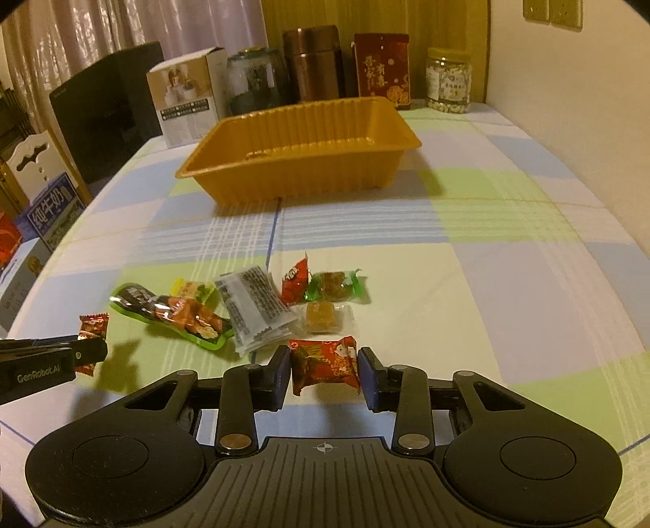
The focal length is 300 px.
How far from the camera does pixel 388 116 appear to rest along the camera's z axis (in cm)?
36.0

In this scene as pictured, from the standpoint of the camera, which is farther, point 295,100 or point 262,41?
point 262,41

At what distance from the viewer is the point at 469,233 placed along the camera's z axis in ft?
0.903

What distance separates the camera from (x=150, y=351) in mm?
220

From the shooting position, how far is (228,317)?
239mm

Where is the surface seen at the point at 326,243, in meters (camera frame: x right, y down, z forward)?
(0.001, -0.036, 0.286)

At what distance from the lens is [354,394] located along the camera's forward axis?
0.185 m

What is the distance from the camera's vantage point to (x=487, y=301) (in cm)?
22.0

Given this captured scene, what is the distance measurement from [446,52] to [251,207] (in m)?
0.495

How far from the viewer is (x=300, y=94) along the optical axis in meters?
0.517

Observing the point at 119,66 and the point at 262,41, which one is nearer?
the point at 119,66

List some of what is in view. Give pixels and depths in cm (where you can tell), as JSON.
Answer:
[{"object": "small red packet", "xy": [294, 278], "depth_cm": 22.7}, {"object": "orange plastic tray", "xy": [300, 169], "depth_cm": 30.8}, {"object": "clear-wrapped brown sweet", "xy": [323, 317]}, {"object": "long green-edged pouch", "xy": [170, 317], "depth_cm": 20.6}, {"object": "yellow packet", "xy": [190, 291]}, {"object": "grey printed sachet", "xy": [254, 306], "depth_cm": 21.3}]

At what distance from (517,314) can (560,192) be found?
251 mm

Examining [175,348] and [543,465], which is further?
[175,348]

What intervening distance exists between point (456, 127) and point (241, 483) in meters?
0.588

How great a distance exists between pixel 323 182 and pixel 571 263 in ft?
0.932

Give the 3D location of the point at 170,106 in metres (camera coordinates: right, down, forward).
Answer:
(-0.305, -0.345, 0.471)

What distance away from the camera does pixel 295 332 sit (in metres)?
0.215
